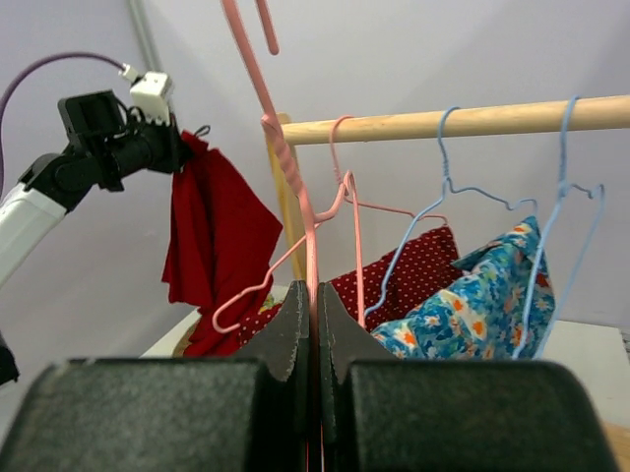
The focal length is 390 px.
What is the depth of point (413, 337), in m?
0.44
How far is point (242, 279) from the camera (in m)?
0.85
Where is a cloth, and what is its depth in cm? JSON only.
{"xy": [223, 231], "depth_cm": 79.4}
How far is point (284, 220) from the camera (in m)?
0.56
